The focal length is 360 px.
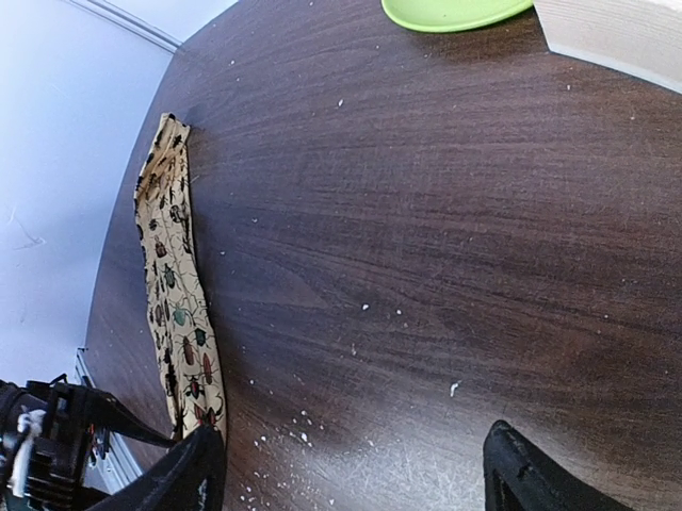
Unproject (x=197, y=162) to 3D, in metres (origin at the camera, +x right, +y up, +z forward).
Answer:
(-0.172, 0.105, 0.386)

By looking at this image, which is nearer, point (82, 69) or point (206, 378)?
point (206, 378)

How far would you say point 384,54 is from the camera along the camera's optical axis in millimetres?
237

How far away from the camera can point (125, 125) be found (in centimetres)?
64.5

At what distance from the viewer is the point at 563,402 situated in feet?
0.404

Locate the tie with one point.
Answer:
[176, 309]

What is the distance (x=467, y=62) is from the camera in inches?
7.51

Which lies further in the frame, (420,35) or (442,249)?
(420,35)

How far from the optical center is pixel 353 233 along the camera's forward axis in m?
0.215

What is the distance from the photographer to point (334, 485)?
0.180m

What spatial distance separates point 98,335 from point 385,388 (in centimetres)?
58.9

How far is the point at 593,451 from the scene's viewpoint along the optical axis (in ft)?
0.356

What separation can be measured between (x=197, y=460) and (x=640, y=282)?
0.549 ft

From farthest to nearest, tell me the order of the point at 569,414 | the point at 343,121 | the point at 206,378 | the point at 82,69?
the point at 82,69 > the point at 206,378 > the point at 343,121 > the point at 569,414

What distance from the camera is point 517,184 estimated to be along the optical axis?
15.9cm

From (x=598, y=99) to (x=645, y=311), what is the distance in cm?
10.3

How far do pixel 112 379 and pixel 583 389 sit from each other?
0.572 m

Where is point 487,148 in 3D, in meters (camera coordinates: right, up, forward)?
(0.073, 0.054, 0.173)
